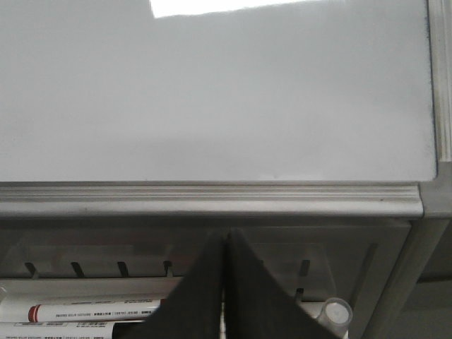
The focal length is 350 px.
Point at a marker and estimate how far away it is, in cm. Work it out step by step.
Position in the image: (128, 308)
Endpoints: (95, 300), (97, 320)
Size in pixels = √((97 − 95)² + (320 − 300)²) = 20 px
Real size ≈ 1.8 cm
Depth = focal length × real size ÷ size in pixels = 350 × 1.8 ÷ 20 = 31.5 cm
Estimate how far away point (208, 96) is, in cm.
20.5
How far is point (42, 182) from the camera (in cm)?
20.1
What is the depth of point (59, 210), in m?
0.200
